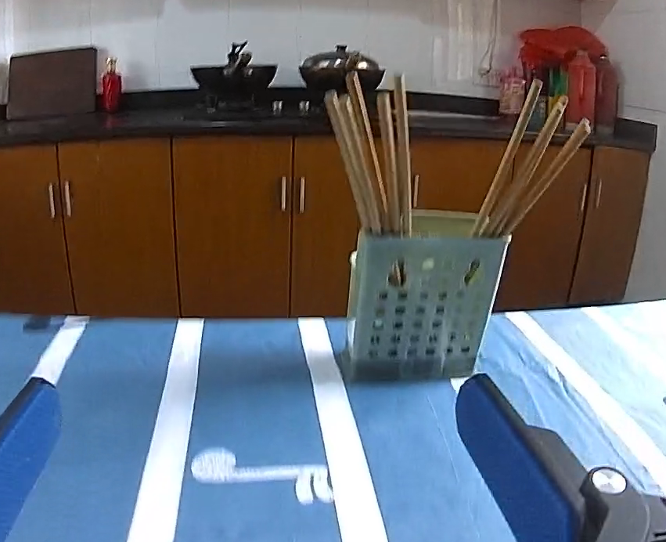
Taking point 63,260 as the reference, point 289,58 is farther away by 42 centimeters.
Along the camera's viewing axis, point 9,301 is 143 centimeters out.
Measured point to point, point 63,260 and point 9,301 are 30 centimeters apart.
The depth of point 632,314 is 59 centimeters.
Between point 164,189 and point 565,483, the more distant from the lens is point 164,189.
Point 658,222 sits 169 centimeters from the camera.
